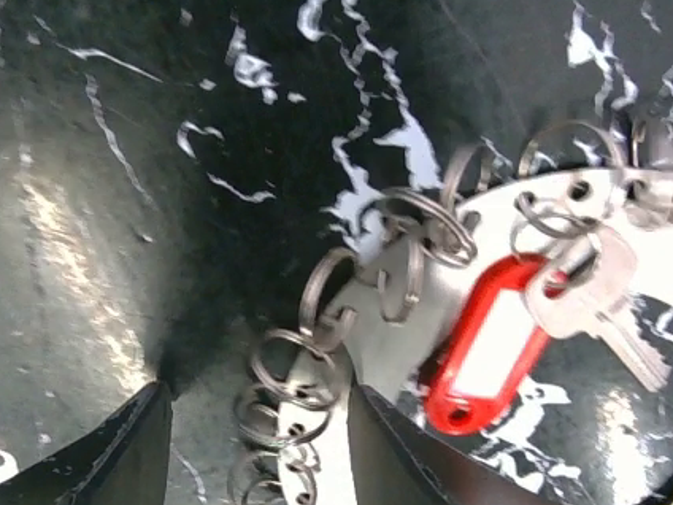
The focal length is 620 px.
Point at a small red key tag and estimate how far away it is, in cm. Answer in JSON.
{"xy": [497, 342], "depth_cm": 14.3}
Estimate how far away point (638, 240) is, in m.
0.135
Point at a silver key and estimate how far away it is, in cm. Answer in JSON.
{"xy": [596, 308], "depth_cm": 14.0}
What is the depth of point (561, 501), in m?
0.170
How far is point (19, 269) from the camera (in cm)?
13.9
